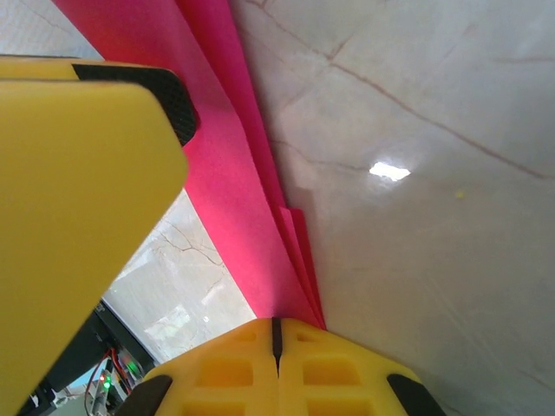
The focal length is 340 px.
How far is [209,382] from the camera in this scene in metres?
0.070

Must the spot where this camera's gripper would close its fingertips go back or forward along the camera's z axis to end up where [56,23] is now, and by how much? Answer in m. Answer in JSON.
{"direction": "forward", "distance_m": 0.017}

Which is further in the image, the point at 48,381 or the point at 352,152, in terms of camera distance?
the point at 48,381

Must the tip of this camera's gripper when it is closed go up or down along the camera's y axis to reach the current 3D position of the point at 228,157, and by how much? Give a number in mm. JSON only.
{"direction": "up", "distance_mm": 46}

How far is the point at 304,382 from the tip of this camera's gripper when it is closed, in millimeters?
28

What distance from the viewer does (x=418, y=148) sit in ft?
0.152

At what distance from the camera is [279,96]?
0.059m

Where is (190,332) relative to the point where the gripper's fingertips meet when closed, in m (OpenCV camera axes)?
(-0.042, 0.024, 0.071)

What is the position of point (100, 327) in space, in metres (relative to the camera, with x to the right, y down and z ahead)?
(-0.166, 0.113, 0.323)

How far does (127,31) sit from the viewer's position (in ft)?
0.253

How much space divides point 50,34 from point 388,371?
5.70 inches

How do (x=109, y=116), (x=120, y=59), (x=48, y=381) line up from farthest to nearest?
1. (x=48, y=381)
2. (x=120, y=59)
3. (x=109, y=116)

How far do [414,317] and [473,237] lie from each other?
0.069 ft

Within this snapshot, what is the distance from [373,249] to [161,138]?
39 millimetres

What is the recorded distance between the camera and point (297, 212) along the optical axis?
0.069 m

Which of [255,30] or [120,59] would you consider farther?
[120,59]

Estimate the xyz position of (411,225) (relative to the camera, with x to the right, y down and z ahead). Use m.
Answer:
(0.021, 0.003, 0.053)

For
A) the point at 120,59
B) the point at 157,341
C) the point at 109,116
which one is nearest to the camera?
the point at 109,116

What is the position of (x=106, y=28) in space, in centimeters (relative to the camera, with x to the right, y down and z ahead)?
(-4.0, -4.4, 8.1)

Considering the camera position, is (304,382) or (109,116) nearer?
(109,116)

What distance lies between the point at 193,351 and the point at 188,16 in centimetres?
6.6

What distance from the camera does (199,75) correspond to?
0.223 ft

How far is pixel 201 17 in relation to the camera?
6.0cm

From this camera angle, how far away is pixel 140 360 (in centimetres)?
28.7

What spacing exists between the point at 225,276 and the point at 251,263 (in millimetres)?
24

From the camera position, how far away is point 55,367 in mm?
293

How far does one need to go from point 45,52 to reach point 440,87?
0.145 m
